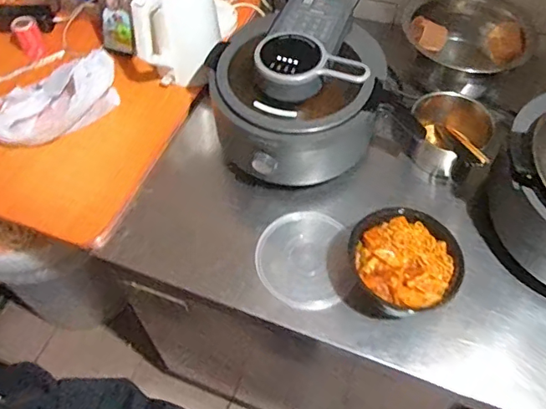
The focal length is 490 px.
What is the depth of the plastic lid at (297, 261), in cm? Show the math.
Opposite edges: (303, 211), (303, 311)
Physical size ≈ 17.1 cm
Size in the image = 311 − 211 = 100 px
Depth = focal length × physical size / size in the image = 490 × 17.1 / 100 = 83.8 cm
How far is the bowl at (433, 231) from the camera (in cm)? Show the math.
Opposite edges: (349, 262), (464, 262)
Physical size ≈ 18.4 cm
Size in the image = 464 − 349 = 115 px
Depth = focal length × physical size / size in the image = 490 × 18.4 / 115 = 78.4 cm
